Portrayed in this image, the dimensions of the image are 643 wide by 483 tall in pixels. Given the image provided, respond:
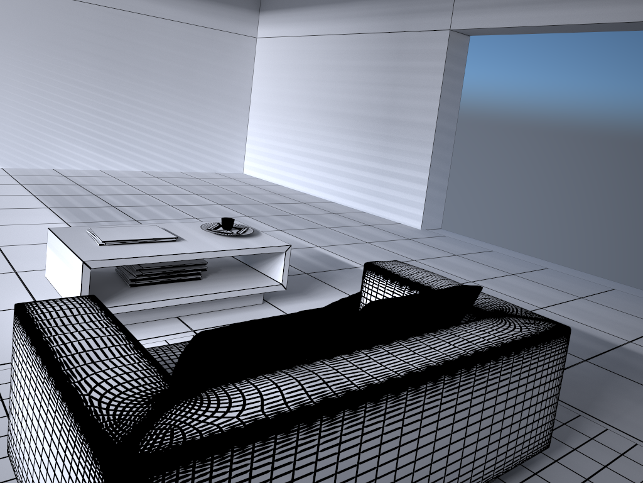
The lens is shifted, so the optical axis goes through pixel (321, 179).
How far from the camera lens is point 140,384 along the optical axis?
4.11 ft

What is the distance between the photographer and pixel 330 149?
24.6 ft

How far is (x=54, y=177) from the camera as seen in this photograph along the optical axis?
6.81 metres

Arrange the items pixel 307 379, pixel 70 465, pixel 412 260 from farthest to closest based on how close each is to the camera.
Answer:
pixel 412 260 > pixel 307 379 > pixel 70 465

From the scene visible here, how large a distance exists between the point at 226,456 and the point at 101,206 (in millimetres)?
4840

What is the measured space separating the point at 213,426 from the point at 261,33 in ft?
27.1

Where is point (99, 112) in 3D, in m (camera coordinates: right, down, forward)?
(-3.06, -0.93, 7.62)

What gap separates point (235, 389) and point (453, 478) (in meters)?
0.81

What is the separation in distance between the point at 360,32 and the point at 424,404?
6122 millimetres

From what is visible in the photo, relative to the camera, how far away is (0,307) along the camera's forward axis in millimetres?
2883

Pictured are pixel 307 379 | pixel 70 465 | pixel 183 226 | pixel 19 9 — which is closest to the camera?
pixel 70 465

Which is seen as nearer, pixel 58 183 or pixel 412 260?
pixel 412 260

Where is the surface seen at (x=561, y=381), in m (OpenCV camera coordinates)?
(0.87, 0.73, 2.01)

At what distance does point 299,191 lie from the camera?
26.3 ft

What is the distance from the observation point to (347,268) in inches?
172

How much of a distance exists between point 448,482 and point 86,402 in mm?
1081

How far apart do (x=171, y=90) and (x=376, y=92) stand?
10.6 feet

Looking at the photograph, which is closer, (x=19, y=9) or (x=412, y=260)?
(x=412, y=260)

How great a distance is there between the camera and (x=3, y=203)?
16.9 feet

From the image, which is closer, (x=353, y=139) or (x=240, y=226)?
(x=240, y=226)

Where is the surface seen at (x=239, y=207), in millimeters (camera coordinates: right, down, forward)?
(-930, 317, 6279)

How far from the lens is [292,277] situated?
3968 millimetres

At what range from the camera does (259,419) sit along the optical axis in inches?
46.4
